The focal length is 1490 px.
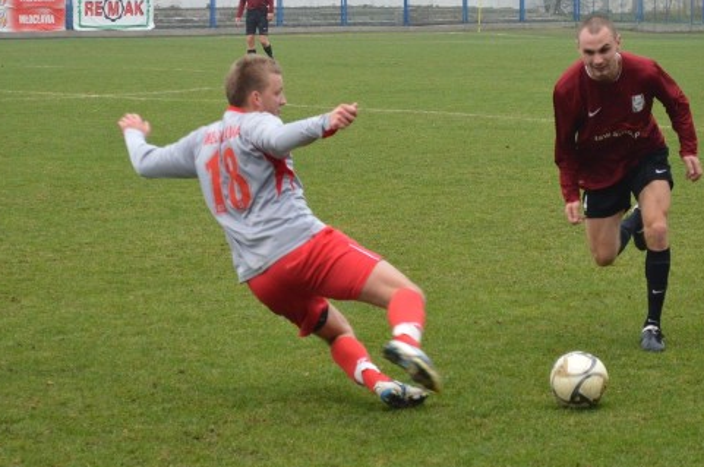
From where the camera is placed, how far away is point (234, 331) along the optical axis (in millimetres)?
8171

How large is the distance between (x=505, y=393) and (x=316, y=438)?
42.4 inches

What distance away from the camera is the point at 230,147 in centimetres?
627

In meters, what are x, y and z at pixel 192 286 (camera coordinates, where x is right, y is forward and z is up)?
(-1.01, 9.42, -0.33)

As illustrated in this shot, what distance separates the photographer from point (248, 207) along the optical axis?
20.9ft

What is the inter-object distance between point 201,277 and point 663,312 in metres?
3.01

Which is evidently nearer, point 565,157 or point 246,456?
point 246,456

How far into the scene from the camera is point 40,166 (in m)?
15.3

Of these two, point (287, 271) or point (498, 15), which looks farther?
point (498, 15)

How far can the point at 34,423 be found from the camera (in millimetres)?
6413

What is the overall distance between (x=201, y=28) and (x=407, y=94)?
88.2 feet

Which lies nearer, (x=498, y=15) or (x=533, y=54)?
(x=533, y=54)

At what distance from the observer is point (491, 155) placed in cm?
1586

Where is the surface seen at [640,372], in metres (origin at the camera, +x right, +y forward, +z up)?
(1.39, 7.18, -0.67)

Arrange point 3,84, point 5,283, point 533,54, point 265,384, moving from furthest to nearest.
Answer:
point 533,54 → point 3,84 → point 5,283 → point 265,384

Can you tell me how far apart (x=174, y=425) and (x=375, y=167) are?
28.9 feet

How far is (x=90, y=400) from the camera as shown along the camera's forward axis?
6769mm

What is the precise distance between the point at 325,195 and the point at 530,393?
6.55 m

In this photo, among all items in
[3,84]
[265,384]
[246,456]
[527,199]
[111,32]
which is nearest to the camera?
[246,456]

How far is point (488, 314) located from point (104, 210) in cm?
492

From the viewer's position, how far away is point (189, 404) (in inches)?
264

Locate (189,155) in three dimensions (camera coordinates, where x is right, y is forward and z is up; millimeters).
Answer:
(-698, 6414, 334)

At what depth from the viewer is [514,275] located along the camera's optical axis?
9.63 m
